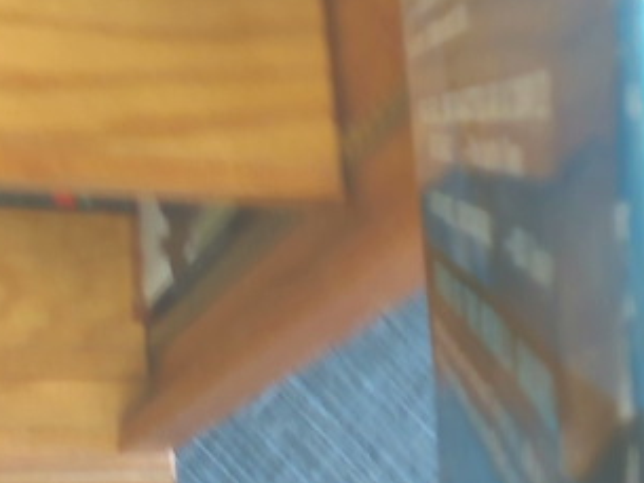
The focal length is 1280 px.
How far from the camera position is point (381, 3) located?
64.6 centimetres

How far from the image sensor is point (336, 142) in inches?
26.92

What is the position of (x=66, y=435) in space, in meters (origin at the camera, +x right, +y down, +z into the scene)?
(-0.190, 0.145, 0.952)

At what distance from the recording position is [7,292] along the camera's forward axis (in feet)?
3.14

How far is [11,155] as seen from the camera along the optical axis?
59.3 cm

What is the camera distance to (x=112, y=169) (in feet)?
2.03

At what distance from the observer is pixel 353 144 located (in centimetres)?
67.7

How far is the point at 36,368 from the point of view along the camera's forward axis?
3.126 ft

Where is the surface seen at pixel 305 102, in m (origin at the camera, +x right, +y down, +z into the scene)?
(-0.009, -0.074, 0.678)

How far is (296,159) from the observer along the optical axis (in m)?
0.67

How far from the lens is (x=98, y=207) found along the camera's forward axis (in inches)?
39.42
